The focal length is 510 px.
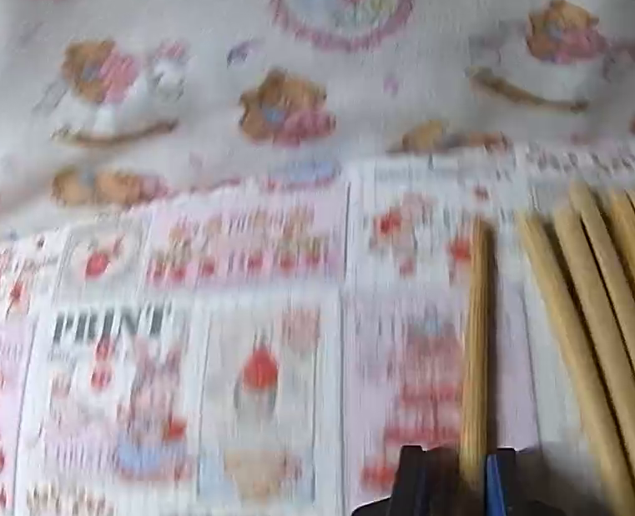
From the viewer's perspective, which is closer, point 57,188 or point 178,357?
point 178,357

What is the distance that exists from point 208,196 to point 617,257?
14.0 centimetres

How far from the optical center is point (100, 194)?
18.8 centimetres

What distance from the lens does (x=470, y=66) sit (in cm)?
14.0

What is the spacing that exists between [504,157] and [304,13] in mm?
85

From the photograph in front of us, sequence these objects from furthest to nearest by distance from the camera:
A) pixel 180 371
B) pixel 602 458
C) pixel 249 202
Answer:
pixel 249 202 > pixel 180 371 > pixel 602 458

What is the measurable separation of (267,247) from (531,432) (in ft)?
0.326

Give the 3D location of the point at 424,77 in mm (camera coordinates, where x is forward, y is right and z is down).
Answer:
(145, 29, -55)

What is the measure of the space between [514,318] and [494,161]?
2.32 inches

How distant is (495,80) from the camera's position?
144 millimetres

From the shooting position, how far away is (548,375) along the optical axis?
126 mm

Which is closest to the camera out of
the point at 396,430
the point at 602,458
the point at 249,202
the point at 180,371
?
the point at 602,458

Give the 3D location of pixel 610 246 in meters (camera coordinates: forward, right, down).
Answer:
(0.135, 0.086, -0.005)

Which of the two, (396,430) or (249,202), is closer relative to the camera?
(396,430)

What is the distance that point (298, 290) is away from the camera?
0.519 feet

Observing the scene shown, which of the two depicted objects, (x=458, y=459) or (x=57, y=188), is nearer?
(x=458, y=459)

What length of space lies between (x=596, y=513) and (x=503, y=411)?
38mm

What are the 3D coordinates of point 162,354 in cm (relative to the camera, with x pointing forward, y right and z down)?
(15.9, -5.1, 2.9)

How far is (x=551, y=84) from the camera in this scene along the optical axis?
0.142 m

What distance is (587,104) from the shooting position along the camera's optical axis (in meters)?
0.148

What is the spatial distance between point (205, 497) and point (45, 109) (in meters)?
0.128

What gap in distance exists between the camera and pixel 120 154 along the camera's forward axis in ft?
0.556

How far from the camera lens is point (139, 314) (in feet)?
0.555
